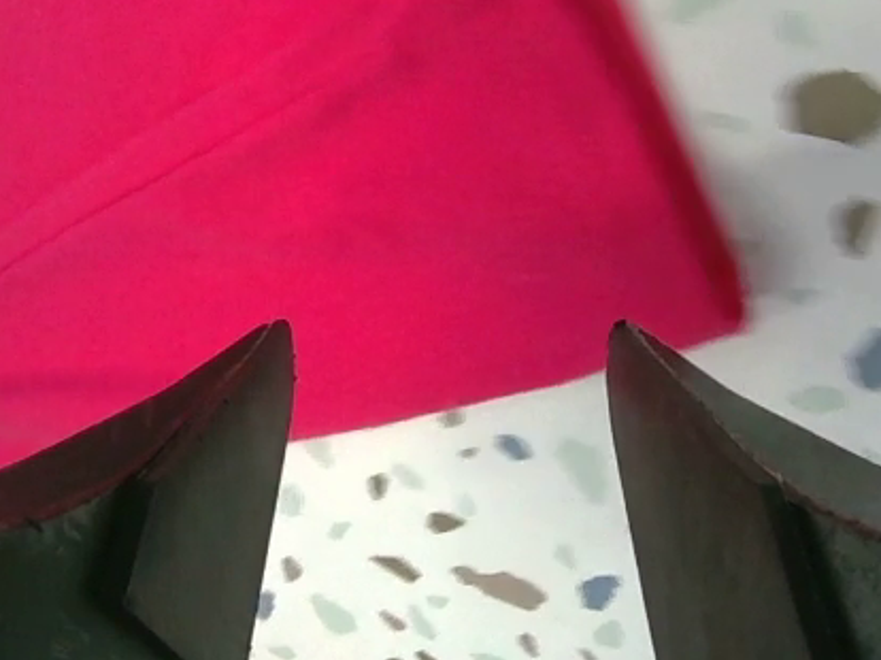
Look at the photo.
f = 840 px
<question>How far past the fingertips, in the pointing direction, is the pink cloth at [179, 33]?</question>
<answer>The forward offset of the pink cloth from the gripper's fingertips along the gripper's pointing direction is 5.1 inches.</answer>
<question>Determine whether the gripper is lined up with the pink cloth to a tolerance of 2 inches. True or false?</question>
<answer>false</answer>
